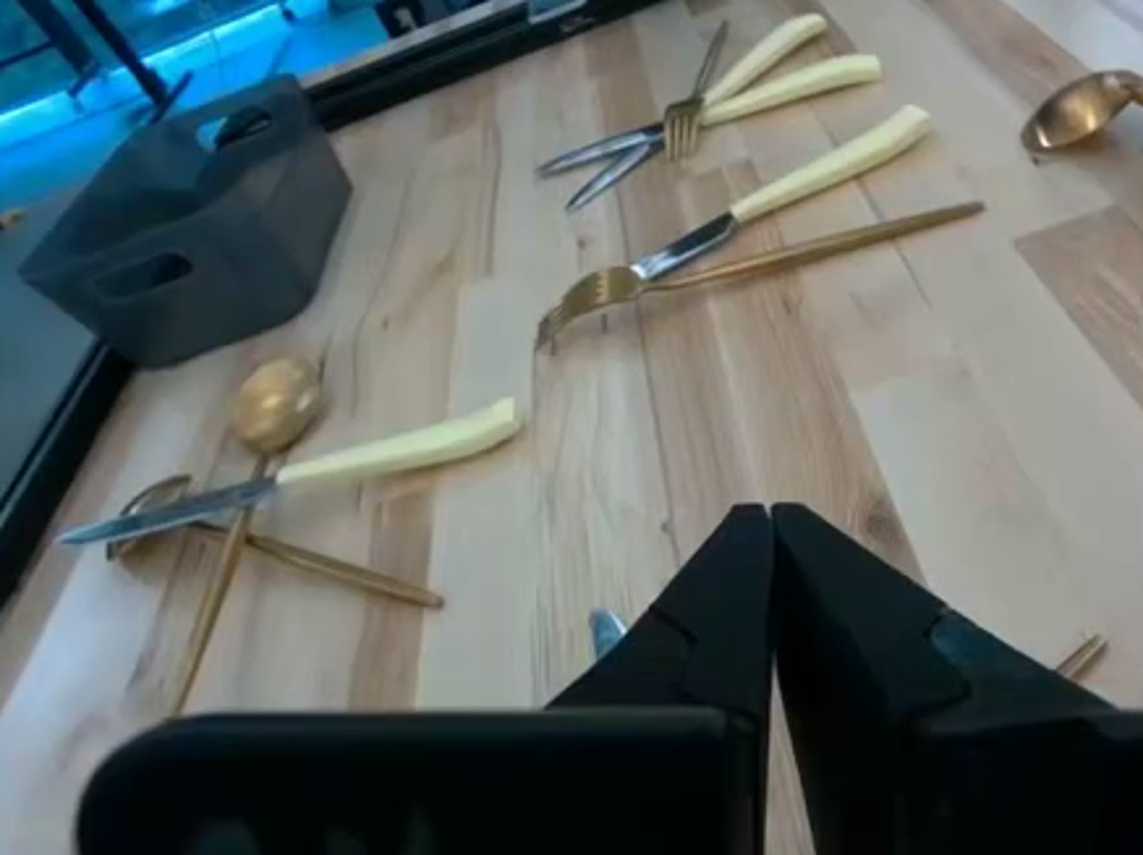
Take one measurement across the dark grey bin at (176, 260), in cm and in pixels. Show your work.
Actual size ≈ 19.3 cm
Edges: (43, 293), (344, 173)
Apparent size = sqrt((344 - 43)^2 + (293 - 173)^2) = 324 px
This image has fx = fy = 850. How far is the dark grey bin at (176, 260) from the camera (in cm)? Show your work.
Depth = focal length * actual size / apparent size = 850 * 19.3 / 324 = 50.6 cm
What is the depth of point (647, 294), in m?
0.405
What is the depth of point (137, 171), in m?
0.588
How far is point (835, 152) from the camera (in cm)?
42.6
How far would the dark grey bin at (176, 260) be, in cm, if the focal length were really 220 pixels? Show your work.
Depth = focal length * actual size / apparent size = 220 * 19.3 / 324 = 13.1 cm
